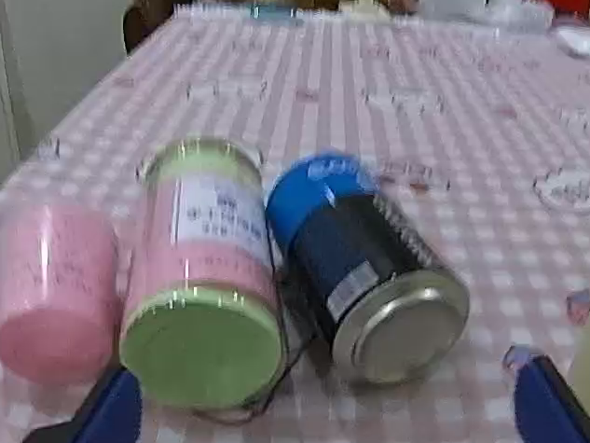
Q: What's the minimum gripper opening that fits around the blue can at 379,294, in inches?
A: About 2.3 inches.
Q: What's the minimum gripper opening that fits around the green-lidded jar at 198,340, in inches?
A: About 2.3 inches.
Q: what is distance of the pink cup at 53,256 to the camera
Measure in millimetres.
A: About 234 millimetres.
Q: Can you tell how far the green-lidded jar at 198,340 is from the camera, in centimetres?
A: About 21.6 centimetres.
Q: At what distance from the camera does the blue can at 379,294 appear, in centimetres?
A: About 22.5 centimetres.
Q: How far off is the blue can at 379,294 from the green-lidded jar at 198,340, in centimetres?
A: About 7.3 centimetres.
